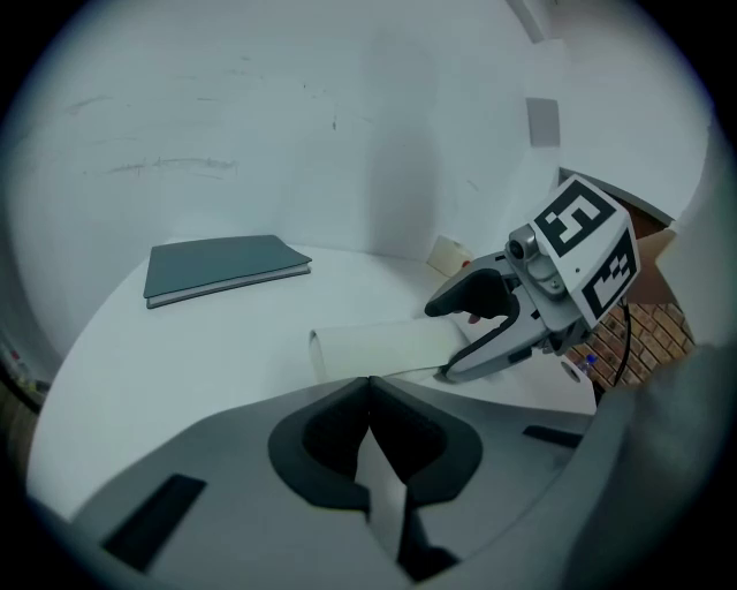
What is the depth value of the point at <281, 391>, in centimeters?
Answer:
11.2 centimeters
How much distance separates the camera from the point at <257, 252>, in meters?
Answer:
0.246 meters
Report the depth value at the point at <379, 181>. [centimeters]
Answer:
36.7 centimeters
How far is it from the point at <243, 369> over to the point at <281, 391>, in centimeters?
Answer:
3.6 centimeters
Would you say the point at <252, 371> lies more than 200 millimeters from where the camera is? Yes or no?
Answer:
no
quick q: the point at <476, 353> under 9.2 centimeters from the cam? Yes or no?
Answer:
no
